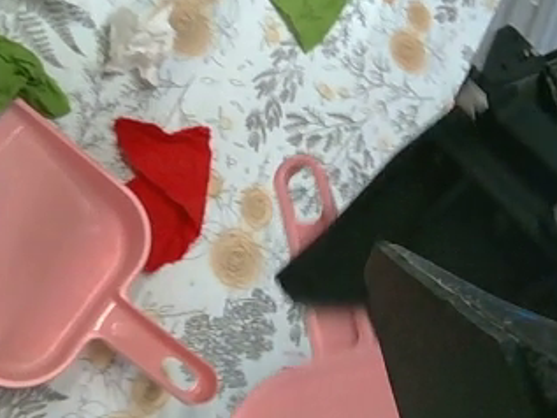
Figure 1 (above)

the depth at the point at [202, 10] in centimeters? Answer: 50.5 cm
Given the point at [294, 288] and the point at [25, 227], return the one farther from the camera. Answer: the point at [25, 227]
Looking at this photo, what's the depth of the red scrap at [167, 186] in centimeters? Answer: 44.8 cm
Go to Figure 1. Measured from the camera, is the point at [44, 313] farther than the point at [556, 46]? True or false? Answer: false
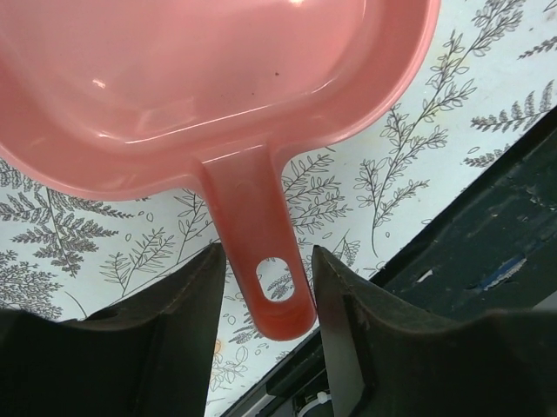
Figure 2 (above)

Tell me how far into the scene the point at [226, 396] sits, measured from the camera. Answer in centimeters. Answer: 27.2 cm
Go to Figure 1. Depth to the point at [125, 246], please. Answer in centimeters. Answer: 43.0 cm
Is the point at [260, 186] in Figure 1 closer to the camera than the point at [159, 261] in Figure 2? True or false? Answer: false
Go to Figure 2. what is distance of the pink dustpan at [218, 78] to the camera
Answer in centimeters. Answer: 12.5 cm
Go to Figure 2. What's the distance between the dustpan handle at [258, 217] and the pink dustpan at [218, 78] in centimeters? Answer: 5.3 cm
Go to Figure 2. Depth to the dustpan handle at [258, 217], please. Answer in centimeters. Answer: 12.2 cm
